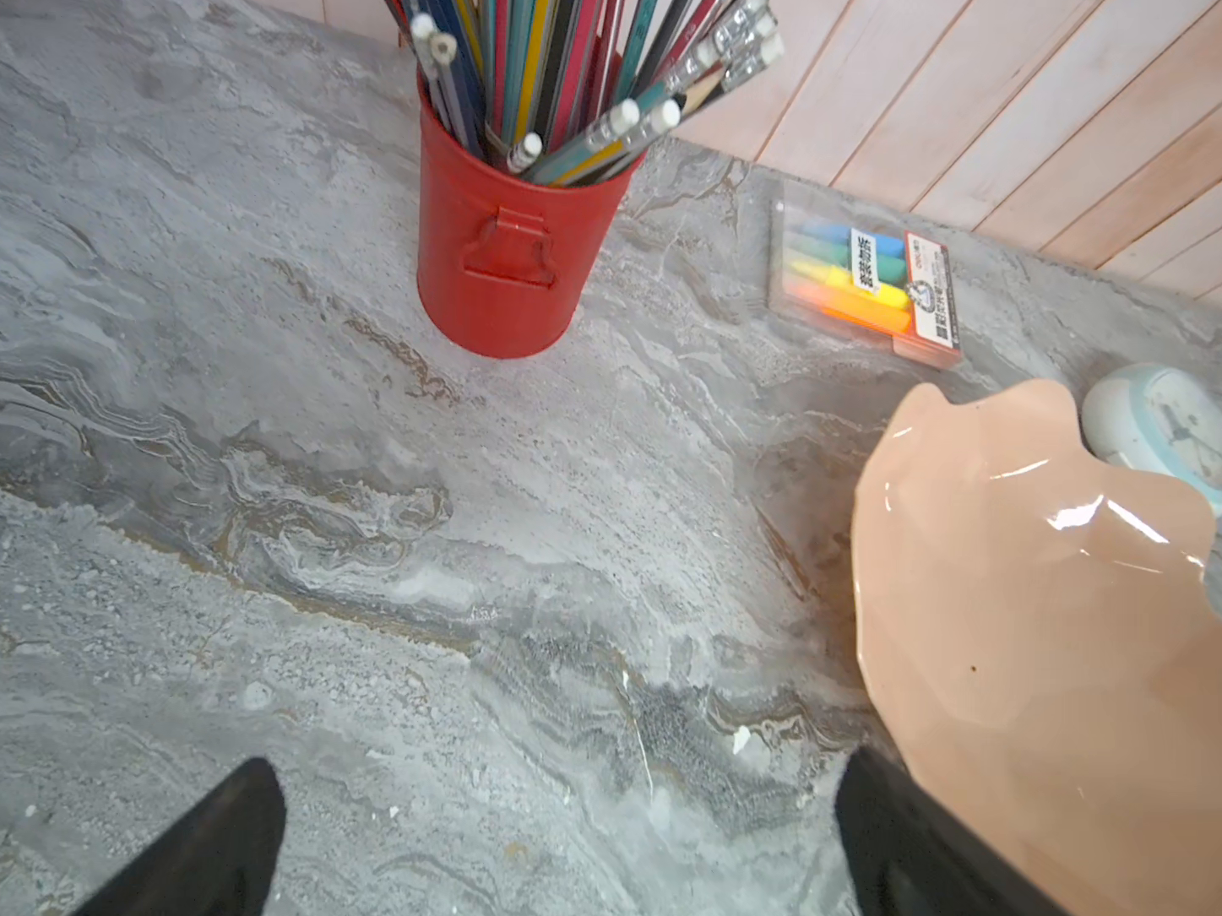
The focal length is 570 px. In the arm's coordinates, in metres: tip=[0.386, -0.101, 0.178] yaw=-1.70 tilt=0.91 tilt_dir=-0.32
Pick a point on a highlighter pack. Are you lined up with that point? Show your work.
Highlighter pack: at (859, 281)
Going straight down, the gripper lands at: (462, 759)
Gap right in the image ≈ 0.243 m
Gap up in the image ≈ 0.262 m
Image right, in the arm's axes = (cos(yaw), sin(yaw)) = (cos(-1.70), sin(-1.70)) = (-0.129, -0.992)
Image up, in the arm's axes = (-sin(yaw), cos(yaw)) = (0.992, -0.129)
Move = gap right × image right + gap up × image up = 0.243 × (-0.129, -0.992) + 0.262 × (0.992, -0.129) = (0.229, -0.275) m
New position = tip + move = (0.386, -0.101) + (0.229, -0.275) = (0.615, -0.376) m
Length of the move = √(0.229² + (-0.275)²) = 0.358 m
Lined up (within 0.02 m)? 0.358 ≥ 0.02, so no
